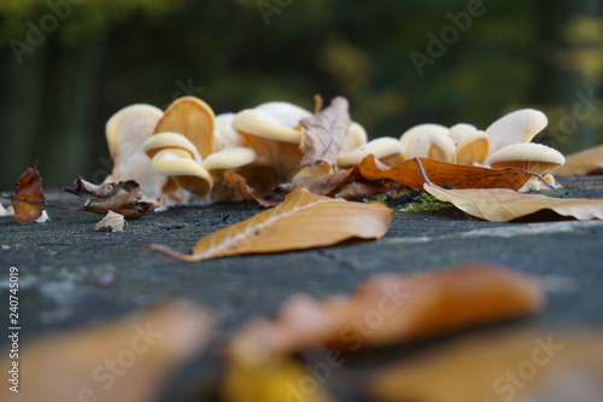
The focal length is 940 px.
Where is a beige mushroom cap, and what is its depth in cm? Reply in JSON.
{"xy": [271, 121], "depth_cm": 30.8}
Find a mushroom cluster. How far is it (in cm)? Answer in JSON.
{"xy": [291, 151], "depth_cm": 31.7}
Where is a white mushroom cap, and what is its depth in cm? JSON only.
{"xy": [133, 146], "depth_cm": 33.7}
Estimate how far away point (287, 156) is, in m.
0.321
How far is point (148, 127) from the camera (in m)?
0.334
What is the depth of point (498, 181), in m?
0.282
